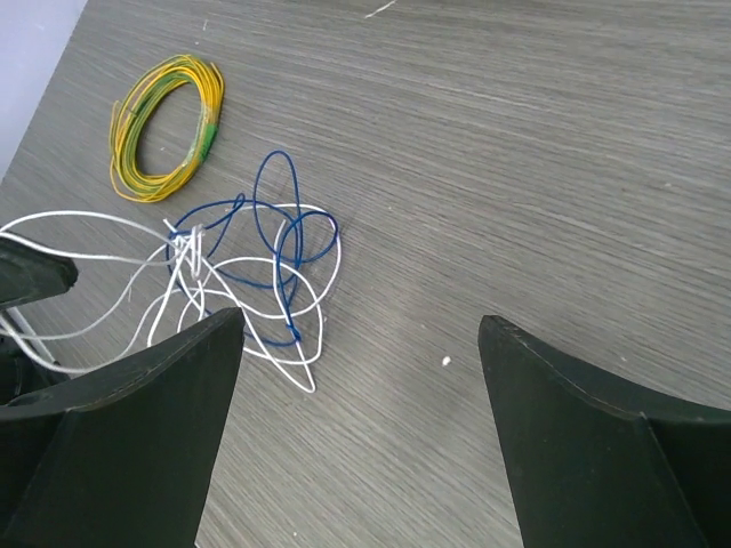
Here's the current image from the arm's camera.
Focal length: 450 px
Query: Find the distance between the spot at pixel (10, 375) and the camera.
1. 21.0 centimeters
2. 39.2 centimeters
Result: 2
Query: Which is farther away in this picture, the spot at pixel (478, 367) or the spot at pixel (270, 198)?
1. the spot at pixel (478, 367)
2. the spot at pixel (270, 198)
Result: 2
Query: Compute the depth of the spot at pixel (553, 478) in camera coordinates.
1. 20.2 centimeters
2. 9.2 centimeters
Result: 2
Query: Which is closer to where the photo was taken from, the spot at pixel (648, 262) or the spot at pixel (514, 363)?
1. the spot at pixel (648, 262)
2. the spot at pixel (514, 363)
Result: 2
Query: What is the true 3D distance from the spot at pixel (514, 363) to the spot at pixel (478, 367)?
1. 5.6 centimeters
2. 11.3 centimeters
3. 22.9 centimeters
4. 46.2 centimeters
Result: 2
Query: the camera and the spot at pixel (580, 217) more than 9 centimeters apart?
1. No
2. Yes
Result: 2
